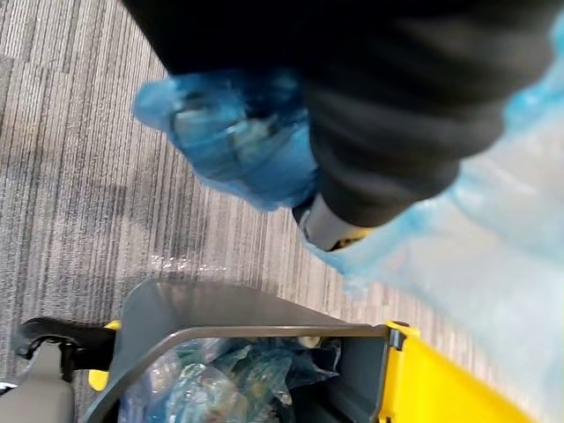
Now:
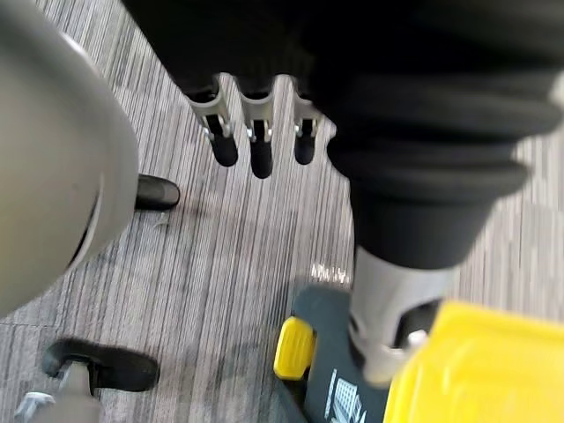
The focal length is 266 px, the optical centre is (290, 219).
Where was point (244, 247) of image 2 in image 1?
[44, 237]
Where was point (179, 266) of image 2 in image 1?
out of view
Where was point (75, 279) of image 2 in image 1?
out of view
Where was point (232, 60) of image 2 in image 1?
on the gripper
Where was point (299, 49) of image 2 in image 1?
on the gripper
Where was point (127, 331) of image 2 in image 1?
out of view
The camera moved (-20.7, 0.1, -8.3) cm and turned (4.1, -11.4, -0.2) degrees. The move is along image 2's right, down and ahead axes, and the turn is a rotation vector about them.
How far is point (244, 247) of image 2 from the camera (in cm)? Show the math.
In image 1: (44, 237)
Lens distortion: small
Corrected for the turn = (44, 237) rotated by (-4.1, 11.4, 0.2) degrees = (127, 252)
Disparity in x = 127 - 244 = -117 px
Pixels from centre = 127 - 290 = -163 px
Depth = (focal length * move right - pixels from centre * move ahead) / disparity = (266 * (-20.7) - (-163) * (-8.3)) / (-117) = (-5506.2 - 1352.9) / (-117) = -6859.1 / (-117) = 58.6 cm
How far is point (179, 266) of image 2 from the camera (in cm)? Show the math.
In image 1: out of view, so can't triangulate
Depth by eye ≈ 53.8 cm
